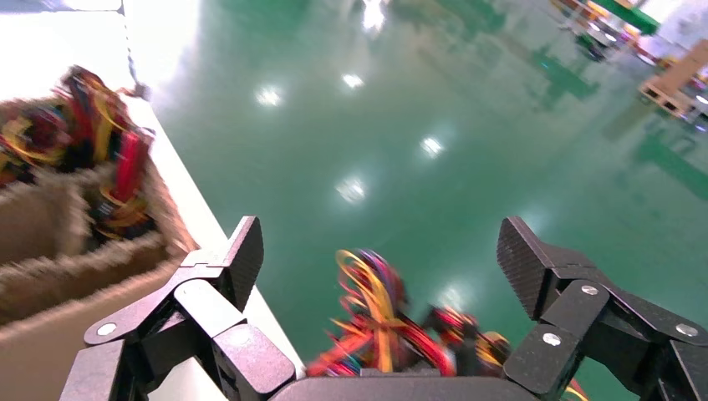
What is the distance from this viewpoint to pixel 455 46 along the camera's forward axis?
353.9 centimetres

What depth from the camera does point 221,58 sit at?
2.134 meters

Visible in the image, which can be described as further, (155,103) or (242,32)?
(242,32)

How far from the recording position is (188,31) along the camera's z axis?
2.185m

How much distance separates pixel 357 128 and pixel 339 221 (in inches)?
28.68

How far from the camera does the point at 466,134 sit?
100.74 inches

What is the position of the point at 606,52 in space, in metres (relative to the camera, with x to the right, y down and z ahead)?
(3.491, -2.052, 4.994)

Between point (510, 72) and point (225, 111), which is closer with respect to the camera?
point (225, 111)

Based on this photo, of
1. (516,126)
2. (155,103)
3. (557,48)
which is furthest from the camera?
(557,48)

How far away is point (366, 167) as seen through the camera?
1978mm

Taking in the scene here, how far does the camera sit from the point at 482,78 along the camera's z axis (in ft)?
10.801

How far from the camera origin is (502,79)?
3.405 metres

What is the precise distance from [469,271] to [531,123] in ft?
6.083

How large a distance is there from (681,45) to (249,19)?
211.55 inches

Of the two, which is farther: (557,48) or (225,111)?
(557,48)

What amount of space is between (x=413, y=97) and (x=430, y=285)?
150.9cm

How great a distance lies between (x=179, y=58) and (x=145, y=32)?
263 mm

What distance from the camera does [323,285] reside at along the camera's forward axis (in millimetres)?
1447

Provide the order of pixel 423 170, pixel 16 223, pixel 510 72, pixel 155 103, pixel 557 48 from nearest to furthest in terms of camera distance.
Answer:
pixel 16 223 < pixel 155 103 < pixel 423 170 < pixel 510 72 < pixel 557 48

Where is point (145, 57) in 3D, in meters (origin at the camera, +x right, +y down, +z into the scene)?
(-1.087, -0.749, 1.903)

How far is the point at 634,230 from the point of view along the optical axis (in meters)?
2.470

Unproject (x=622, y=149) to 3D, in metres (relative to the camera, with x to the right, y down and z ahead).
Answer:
(2.491, -0.469, 3.343)

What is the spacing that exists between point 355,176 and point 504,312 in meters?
0.967
